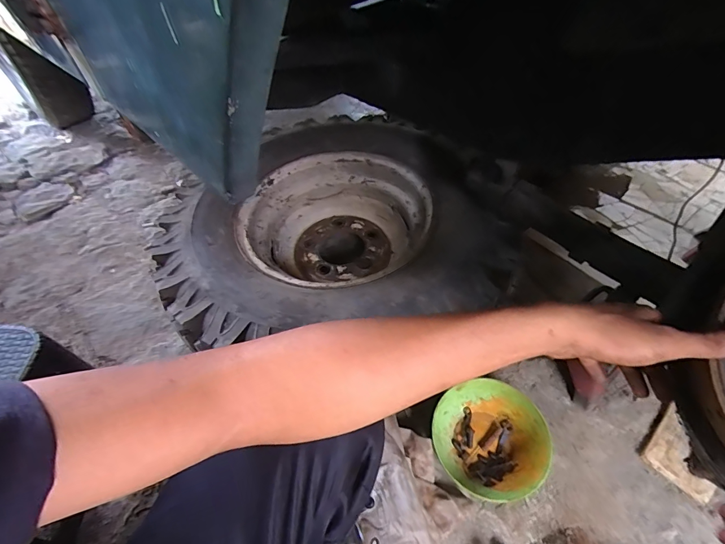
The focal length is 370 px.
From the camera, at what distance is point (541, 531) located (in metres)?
0.63

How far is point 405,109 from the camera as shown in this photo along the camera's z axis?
68.4 centimetres

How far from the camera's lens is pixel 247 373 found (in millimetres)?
248

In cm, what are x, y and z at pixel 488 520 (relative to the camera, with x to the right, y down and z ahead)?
(21.3, 42.1, 63.6)

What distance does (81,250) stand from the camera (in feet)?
3.28

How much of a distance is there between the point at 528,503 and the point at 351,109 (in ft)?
5.10

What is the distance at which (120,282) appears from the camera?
95.3 cm

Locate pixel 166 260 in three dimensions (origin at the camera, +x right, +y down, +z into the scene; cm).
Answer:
(-39.8, -2.2, 76.0)

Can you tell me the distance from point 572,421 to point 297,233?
761 millimetres

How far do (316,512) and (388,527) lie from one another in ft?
0.87

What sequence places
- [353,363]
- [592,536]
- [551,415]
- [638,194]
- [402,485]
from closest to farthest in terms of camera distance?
[353,363]
[402,485]
[592,536]
[551,415]
[638,194]

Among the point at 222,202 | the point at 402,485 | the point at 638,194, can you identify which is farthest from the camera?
the point at 638,194

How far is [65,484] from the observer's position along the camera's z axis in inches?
7.27

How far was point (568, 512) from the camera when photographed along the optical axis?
0.64 metres

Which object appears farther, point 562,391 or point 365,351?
point 562,391

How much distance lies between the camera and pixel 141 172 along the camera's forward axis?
1.31m

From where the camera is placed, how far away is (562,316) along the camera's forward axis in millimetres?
296

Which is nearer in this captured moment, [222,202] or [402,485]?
[402,485]

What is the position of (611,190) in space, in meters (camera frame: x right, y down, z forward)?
(0.788, -0.258, 1.184)

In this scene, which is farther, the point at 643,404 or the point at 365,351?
the point at 643,404

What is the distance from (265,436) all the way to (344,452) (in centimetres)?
7.6

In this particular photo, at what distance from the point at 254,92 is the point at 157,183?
1268mm

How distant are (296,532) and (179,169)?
131.0cm
